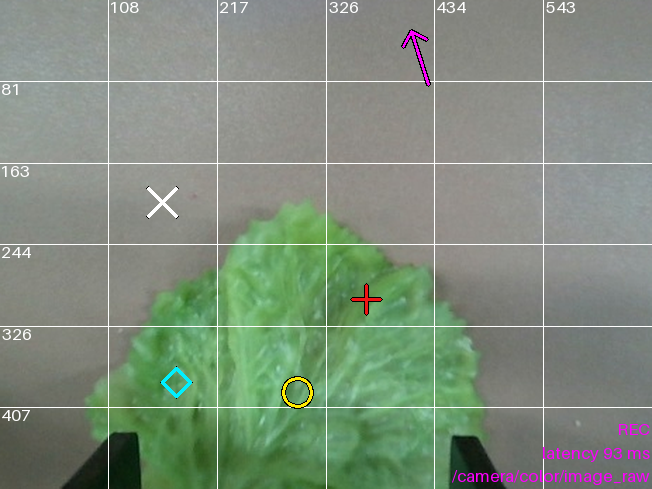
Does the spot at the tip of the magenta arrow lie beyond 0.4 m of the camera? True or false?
False

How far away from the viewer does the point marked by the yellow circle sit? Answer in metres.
0.169

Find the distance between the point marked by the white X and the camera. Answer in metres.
0.182

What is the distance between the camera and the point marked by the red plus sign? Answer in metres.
0.173

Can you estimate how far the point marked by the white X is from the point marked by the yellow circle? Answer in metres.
0.077

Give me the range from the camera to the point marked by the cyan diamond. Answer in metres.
0.178

